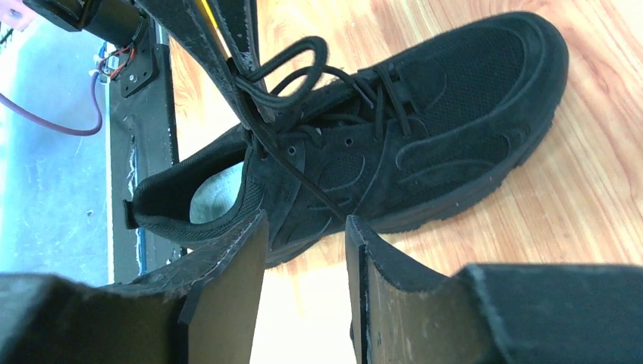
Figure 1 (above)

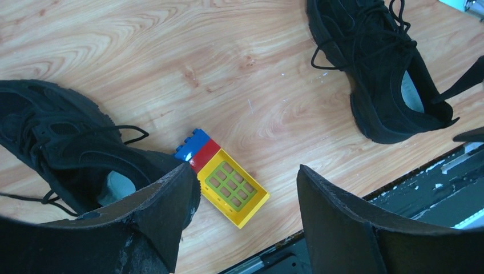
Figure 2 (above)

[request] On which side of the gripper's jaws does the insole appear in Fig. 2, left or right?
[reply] right
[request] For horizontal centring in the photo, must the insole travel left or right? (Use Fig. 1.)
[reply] right
